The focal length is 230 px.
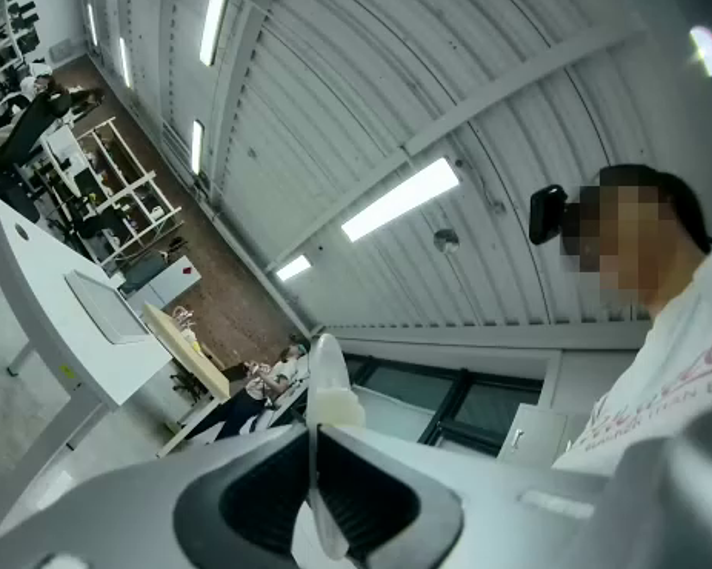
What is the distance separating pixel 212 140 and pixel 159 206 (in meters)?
1.493

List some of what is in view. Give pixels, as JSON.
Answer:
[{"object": "thin plate", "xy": [328, 374]}]

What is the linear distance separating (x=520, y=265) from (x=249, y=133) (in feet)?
9.912

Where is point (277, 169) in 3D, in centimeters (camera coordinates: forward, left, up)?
(254.5, 87.9, 137.9)

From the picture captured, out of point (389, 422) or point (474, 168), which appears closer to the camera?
point (474, 168)

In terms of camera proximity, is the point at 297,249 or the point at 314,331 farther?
the point at 314,331

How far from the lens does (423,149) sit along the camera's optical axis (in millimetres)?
1550

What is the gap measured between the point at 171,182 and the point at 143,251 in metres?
1.513

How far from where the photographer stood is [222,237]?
4.121 meters

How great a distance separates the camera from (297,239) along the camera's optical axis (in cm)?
296.8

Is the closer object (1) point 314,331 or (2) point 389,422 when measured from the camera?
(2) point 389,422

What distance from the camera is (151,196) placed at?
3.150 metres

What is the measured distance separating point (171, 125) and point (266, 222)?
2717 mm

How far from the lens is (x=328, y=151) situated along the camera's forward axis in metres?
2.019

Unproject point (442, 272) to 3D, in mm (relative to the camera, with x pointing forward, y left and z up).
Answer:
(2147, -792, 113)

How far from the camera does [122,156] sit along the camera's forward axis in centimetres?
275.0

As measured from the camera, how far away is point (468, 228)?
1.737 m

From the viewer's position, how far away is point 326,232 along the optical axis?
276.4cm
